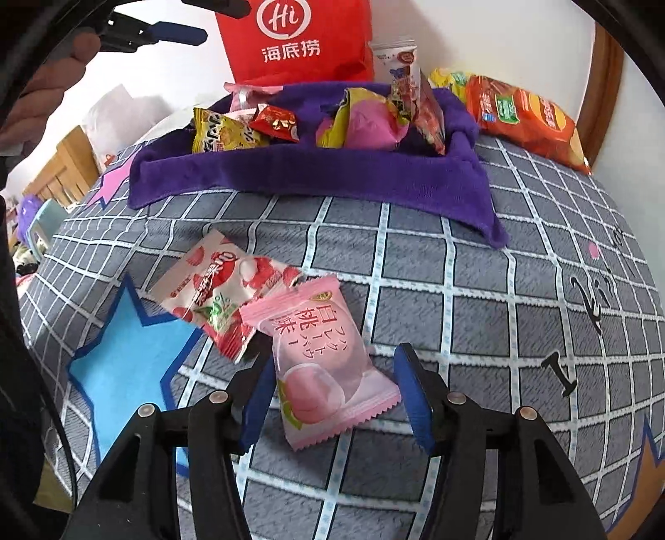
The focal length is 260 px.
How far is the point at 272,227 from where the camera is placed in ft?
0.561

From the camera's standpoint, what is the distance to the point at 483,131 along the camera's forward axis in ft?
0.742

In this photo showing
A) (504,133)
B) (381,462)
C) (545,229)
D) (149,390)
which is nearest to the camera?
(381,462)

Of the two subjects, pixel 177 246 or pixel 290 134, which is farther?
pixel 290 134

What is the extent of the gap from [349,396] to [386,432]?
25 millimetres

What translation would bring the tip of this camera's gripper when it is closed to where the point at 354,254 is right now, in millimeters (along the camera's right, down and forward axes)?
(9, -53, 25)

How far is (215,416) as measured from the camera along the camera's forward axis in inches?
2.49

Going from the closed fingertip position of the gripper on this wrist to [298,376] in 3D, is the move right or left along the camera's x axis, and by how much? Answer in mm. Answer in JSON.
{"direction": "left", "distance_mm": 18}

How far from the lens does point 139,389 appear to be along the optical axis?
0.113 m

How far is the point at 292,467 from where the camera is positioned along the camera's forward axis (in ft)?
0.304

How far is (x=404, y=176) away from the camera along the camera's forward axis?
0.519 ft

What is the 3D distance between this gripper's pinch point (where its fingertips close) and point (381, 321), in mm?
27

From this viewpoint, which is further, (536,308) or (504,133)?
(504,133)

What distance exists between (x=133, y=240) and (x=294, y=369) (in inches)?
8.33

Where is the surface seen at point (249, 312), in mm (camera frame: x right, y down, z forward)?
(-42, 14, 118)

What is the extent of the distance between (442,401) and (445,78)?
0.420 meters

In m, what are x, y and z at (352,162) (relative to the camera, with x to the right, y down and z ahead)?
(0.010, -0.083, 0.162)

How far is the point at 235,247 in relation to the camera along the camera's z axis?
0.154 m

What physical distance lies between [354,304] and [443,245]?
68 millimetres

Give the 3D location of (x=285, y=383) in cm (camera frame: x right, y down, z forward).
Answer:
(-2.2, 4.3, 10.1)

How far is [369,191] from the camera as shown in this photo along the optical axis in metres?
0.174

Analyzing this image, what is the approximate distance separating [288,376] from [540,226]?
211 mm

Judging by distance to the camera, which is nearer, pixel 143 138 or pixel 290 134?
pixel 290 134

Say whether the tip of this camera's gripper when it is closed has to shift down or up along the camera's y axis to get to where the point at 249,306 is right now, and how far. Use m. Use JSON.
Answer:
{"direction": "up", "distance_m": 0.025}

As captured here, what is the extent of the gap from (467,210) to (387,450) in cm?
14.5

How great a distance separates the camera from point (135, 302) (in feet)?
0.492

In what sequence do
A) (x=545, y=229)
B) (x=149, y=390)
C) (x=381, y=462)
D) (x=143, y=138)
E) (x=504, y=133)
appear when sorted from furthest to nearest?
(x=143, y=138) > (x=504, y=133) > (x=545, y=229) > (x=149, y=390) > (x=381, y=462)
